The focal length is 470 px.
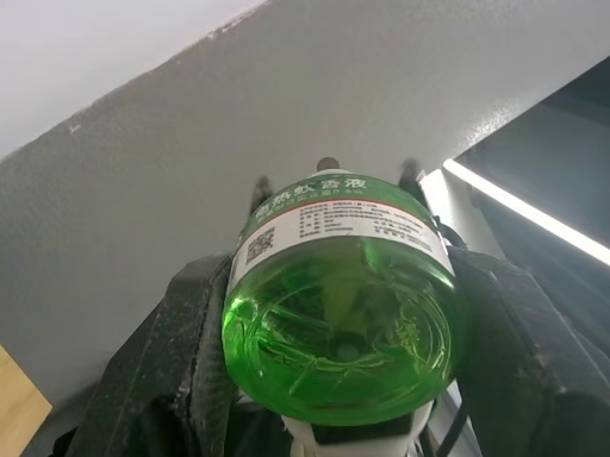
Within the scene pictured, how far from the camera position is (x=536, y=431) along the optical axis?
0.06 meters

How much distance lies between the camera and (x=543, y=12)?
32.29 inches

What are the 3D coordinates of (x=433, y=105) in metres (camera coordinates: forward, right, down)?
(0.816, 0.219, -0.214)

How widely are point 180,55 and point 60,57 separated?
232mm

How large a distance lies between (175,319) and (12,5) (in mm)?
364

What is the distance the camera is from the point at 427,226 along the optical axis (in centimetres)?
8.3

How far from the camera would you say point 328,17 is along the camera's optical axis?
2.312 feet

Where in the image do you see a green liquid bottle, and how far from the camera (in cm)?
(336, 304), 7.5 cm

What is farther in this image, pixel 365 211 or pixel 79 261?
pixel 79 261

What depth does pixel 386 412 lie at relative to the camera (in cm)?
8.2

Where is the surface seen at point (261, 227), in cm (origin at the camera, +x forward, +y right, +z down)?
(8.3, -0.8, 0.0)

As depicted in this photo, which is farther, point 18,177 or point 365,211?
point 18,177

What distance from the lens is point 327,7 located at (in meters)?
0.70

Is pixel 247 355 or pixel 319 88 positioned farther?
pixel 319 88

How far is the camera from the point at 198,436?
0.06m

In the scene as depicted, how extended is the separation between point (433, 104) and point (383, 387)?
0.80 m

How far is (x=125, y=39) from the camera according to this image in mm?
522

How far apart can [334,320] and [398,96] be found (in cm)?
76.7
